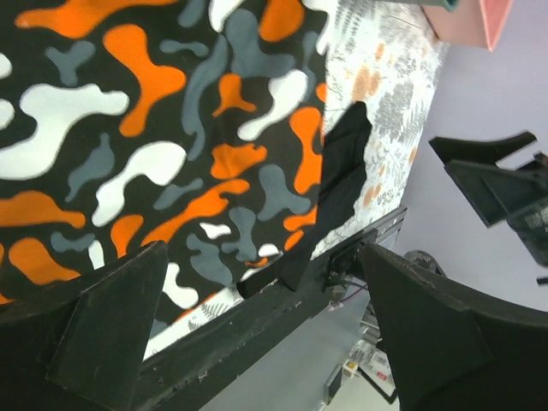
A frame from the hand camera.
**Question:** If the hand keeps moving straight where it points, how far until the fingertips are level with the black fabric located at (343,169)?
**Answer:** 20.6 cm

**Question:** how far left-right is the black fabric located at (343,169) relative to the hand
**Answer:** Right: 9.0 cm

